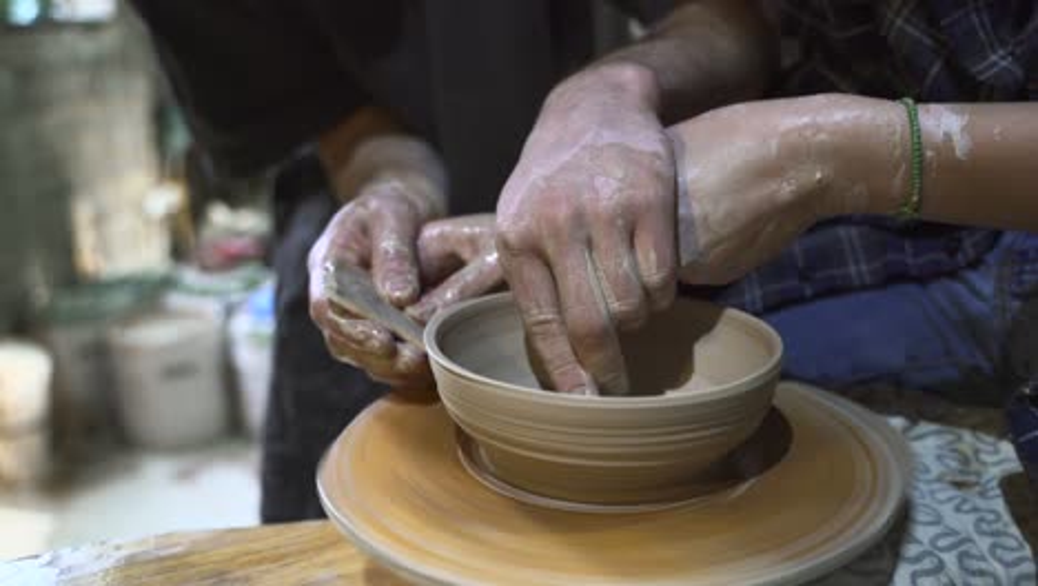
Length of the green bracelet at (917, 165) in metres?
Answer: approx. 0.060 m
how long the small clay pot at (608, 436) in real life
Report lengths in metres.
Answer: approx. 0.158 m
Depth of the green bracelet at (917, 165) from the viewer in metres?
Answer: approx. 0.776 m
